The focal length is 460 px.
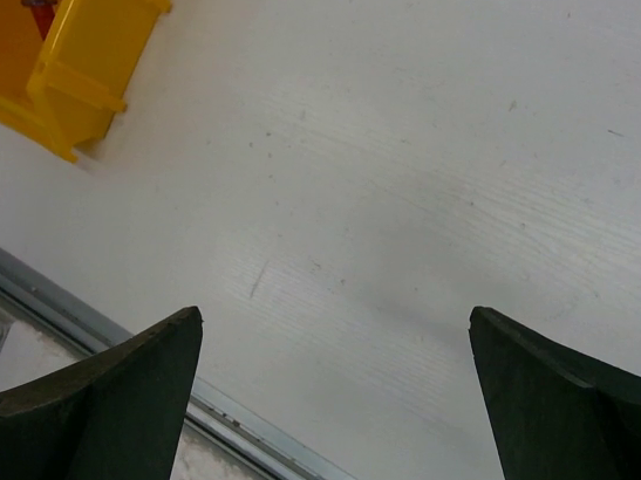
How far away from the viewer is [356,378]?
307 millimetres

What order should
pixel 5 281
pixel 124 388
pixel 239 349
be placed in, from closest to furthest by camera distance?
pixel 124 388, pixel 239 349, pixel 5 281

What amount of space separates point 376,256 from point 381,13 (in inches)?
6.72

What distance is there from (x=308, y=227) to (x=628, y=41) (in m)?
0.23

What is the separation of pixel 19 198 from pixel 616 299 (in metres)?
0.47

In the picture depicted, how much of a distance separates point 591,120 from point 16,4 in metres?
0.44

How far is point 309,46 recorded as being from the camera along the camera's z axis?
13.27 inches

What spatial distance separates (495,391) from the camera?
0.403 ft

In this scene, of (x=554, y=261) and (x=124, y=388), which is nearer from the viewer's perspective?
(x=124, y=388)

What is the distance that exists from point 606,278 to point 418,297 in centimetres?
11.2

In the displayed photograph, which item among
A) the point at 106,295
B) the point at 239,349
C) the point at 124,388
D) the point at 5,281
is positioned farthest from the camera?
the point at 5,281

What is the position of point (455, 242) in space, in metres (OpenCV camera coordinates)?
(0.087, 0.002, 0.294)

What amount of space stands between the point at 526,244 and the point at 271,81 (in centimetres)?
21.3

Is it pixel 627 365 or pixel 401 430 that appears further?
pixel 401 430

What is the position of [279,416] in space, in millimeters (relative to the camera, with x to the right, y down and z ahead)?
(-29, 124, 323)

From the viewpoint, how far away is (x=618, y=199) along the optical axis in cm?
26.6

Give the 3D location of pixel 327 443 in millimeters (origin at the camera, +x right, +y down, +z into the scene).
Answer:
(5, 138, 310)

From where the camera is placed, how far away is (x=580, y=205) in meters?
0.27

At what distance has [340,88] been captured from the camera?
0.33 metres

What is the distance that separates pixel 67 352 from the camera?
0.38 meters

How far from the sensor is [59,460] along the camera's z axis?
0.246 ft

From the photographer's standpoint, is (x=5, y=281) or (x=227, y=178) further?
(x=5, y=281)

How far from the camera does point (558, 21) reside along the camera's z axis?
285 millimetres
